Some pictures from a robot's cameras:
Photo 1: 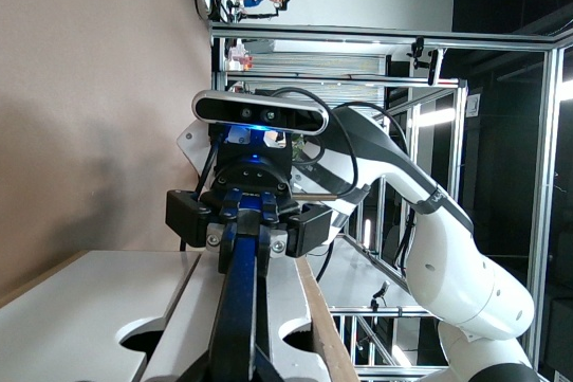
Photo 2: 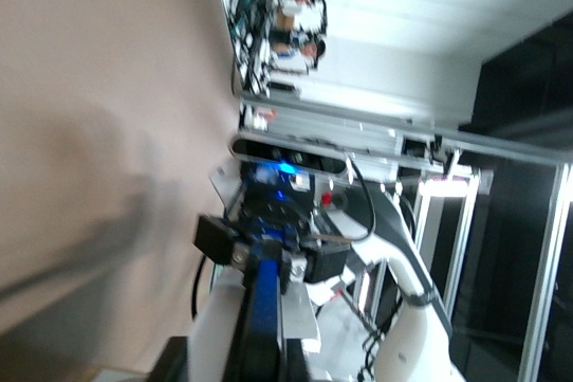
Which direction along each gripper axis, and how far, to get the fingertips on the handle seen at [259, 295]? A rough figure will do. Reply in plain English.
10 millimetres right, 24 millimetres up and 7 millimetres forward in the gripper frame.

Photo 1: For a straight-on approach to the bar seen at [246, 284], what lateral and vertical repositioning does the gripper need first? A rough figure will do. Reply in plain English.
Needs 4 millimetres right and 27 millimetres up to point at the bar seen at [246, 284].

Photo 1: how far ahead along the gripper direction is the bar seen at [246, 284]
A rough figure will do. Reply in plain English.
Close to 16 millimetres.

